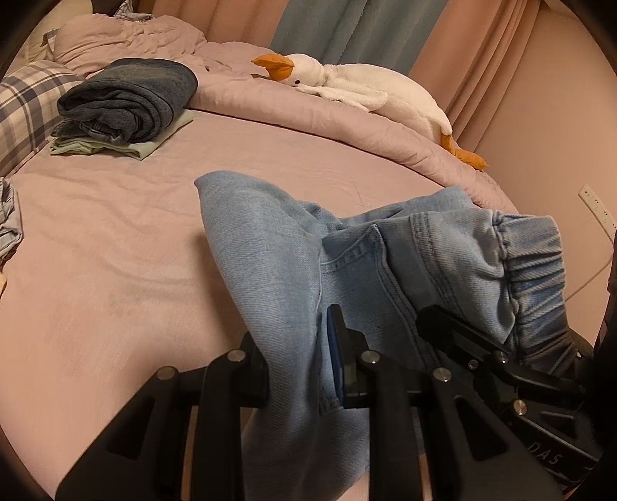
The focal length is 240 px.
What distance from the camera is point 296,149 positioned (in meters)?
0.389

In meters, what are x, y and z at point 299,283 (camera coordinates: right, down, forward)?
(-0.004, 0.017, 0.119)

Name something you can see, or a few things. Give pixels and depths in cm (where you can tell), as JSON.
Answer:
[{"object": "plaid pillow", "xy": [27, 108]}, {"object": "white plush goose", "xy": [366, 89], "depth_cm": 55.0}]

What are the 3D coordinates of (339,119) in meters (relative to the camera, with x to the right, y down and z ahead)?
(0.070, -0.279, 0.449)

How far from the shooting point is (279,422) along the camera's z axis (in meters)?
0.079

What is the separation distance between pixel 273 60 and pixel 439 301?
674 millimetres

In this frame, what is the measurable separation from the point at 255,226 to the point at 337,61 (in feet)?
3.994

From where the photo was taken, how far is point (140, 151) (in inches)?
9.54

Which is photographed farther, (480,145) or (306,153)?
(480,145)

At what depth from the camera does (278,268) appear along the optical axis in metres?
0.112

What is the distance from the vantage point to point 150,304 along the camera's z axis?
145 millimetres

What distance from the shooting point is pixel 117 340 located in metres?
0.117

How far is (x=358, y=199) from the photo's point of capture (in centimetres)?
34.6

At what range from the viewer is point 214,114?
1.303 feet

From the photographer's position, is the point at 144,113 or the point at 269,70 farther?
the point at 269,70

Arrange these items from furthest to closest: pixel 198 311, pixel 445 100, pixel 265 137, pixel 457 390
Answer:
1. pixel 445 100
2. pixel 265 137
3. pixel 198 311
4. pixel 457 390

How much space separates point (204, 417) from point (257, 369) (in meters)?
0.031

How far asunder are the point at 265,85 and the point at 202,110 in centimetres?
14.5
